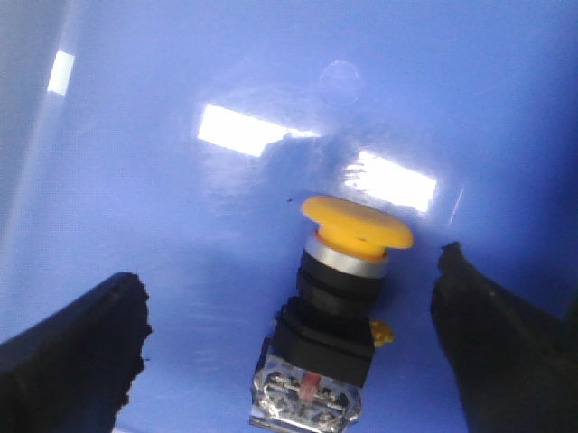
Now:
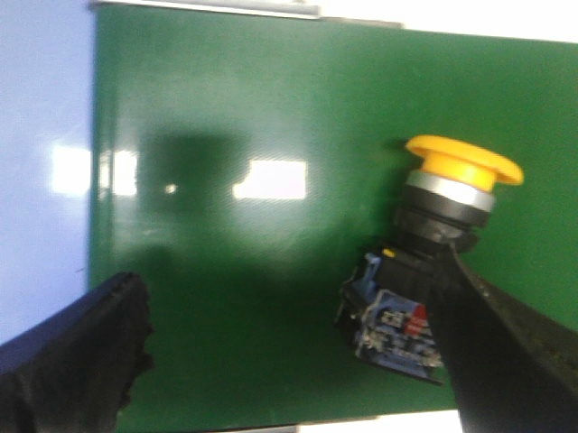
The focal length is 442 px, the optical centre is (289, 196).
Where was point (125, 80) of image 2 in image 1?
out of view
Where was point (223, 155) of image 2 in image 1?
out of view
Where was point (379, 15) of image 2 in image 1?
out of view
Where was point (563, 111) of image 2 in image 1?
out of view
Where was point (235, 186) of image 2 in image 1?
out of view
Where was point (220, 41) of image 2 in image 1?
out of view
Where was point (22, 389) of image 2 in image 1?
on the gripper
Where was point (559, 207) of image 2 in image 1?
out of view
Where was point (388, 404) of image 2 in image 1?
out of view
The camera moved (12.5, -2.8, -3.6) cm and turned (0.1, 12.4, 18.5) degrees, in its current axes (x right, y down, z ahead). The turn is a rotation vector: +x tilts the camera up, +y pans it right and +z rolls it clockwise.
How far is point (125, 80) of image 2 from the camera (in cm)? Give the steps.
In image 1: out of view, so can't triangulate
Depth ≈ 15.3 cm
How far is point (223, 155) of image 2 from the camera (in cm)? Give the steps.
In image 1: out of view, so can't triangulate
Depth ≈ 15.9 cm
